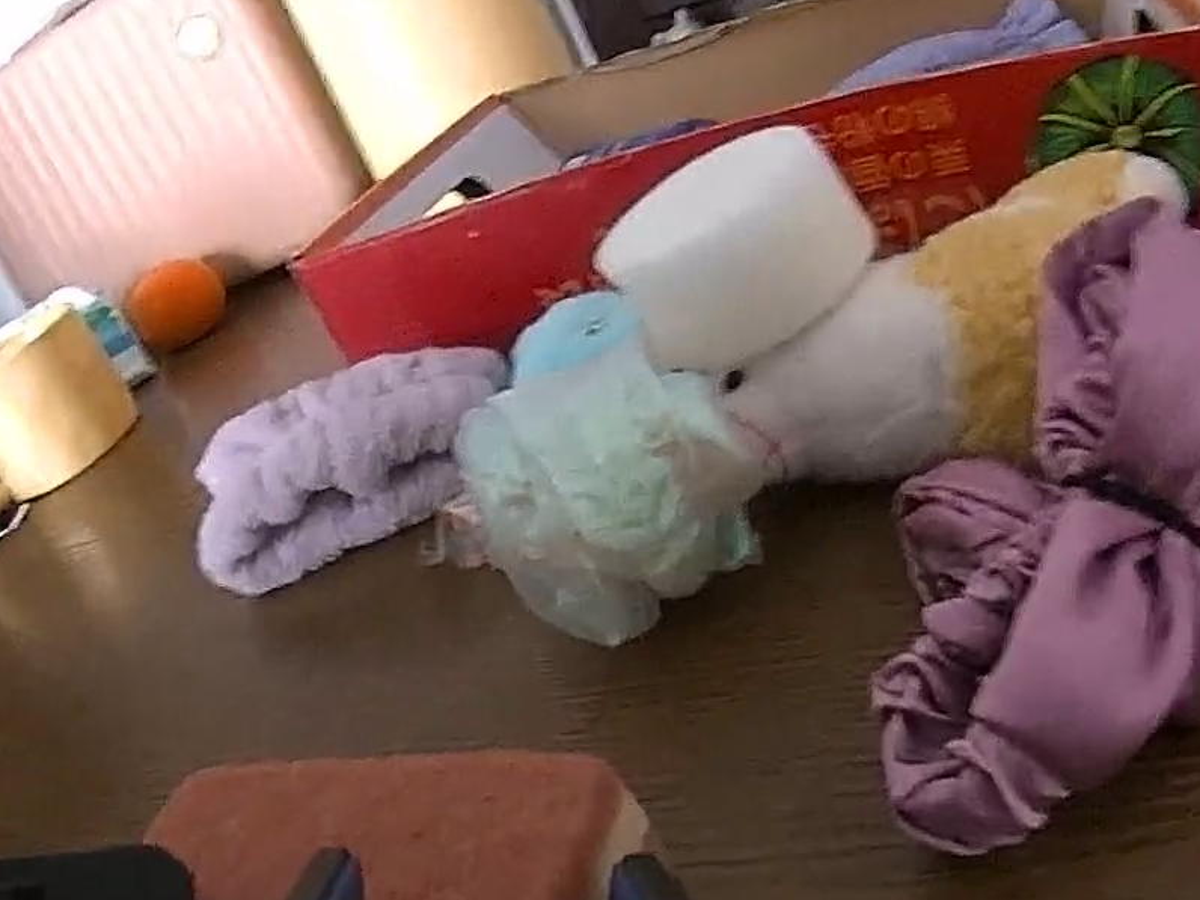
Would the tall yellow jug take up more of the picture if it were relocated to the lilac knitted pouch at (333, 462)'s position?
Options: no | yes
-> yes
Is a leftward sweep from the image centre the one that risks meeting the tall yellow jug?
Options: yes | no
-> yes
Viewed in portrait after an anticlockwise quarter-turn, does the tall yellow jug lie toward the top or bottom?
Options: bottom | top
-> bottom
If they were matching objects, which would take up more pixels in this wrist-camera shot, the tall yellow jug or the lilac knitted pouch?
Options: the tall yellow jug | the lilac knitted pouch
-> the lilac knitted pouch
